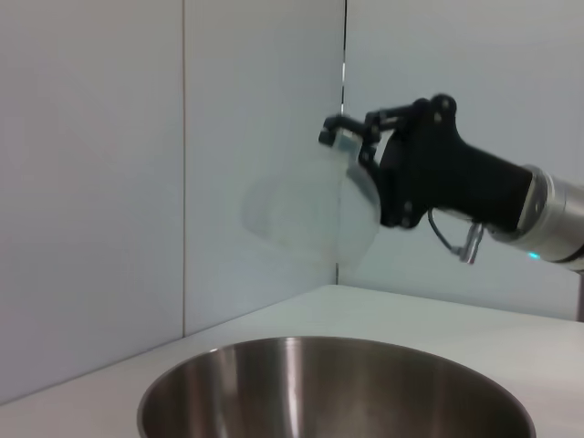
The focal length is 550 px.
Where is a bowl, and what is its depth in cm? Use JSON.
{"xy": [338, 384], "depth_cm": 41.1}
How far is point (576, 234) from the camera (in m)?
0.400
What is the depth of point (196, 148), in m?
0.700
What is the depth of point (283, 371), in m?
0.412
